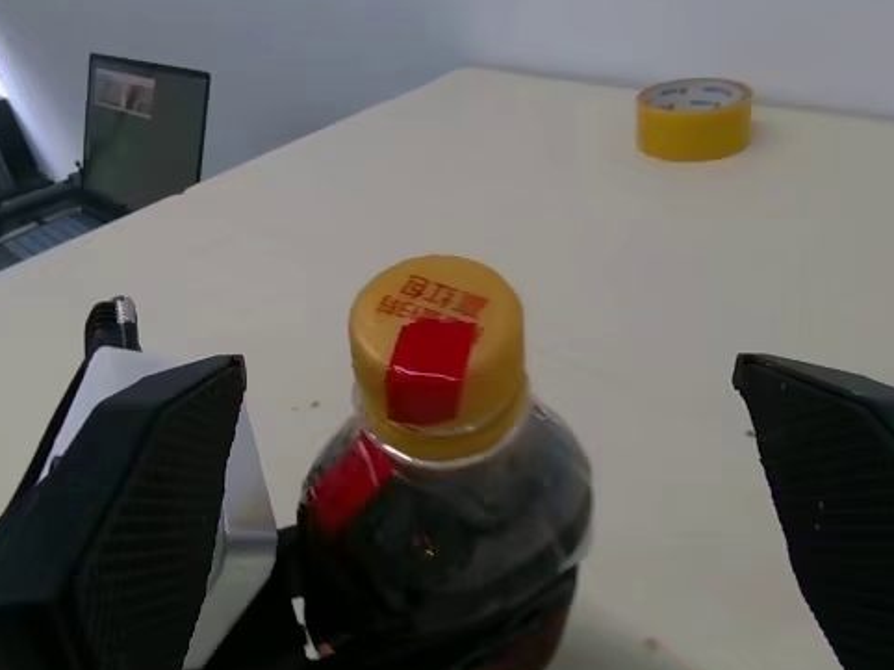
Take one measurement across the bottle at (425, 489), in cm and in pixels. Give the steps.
Real size ≈ 5.7 cm
Edges: (318, 460), (587, 533)
Size in pixels = √((587 − 318)² + (533 − 460)²) = 279 px
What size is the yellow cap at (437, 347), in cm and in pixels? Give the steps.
Real size ≈ 3.3 cm
Edges: (430, 256), (446, 459)
Size in pixels = √((446 − 430)² + (459 − 256)²) = 204 px
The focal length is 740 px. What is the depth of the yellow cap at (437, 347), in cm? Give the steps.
Depth = focal length × real size ÷ size in pixels = 740 × 3.3 ÷ 204 = 12.0 cm
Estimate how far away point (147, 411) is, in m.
0.08
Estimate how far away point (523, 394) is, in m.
0.12
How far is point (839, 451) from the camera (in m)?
0.08
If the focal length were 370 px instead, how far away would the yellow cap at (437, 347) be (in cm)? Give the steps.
Depth = focal length × real size ÷ size in pixels = 370 × 3.3 ÷ 204 = 6.0 cm
